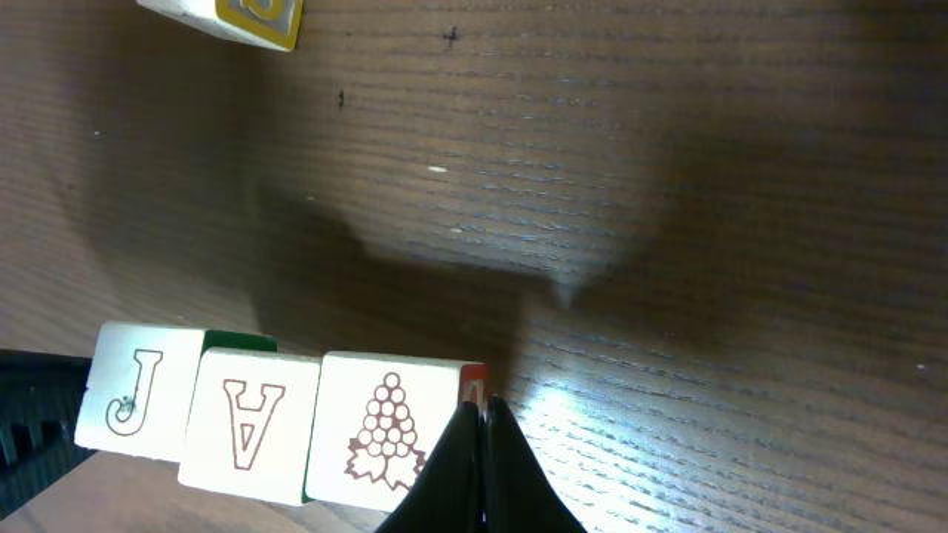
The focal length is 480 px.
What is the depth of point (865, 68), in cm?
9.7
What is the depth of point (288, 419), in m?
0.098
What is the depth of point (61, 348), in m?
0.201
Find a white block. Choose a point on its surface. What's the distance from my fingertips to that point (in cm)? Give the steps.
Where the fingertips would meet: at (468, 441), depth ≈ 9.5 cm
White block: at (139, 385), depth ≈ 10.8 cm
Ahead = object depth - fingertip depth = 10.8 - 9.5 = 1.3 cm
Right of the fingertips ≈ -7.5 cm
Down from the fingertips ≈ -0.7 cm
Total distance = √(ahead² + right² + down²) = √(1.3² + (-7.5)² + (-0.7)²) = 7.6 cm
